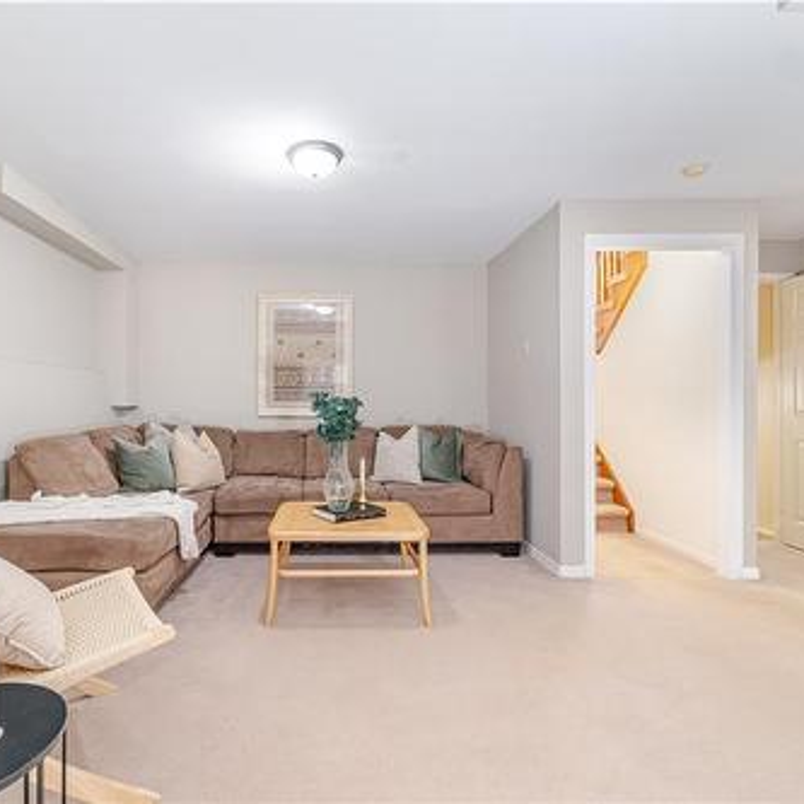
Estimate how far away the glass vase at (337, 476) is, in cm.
301.4
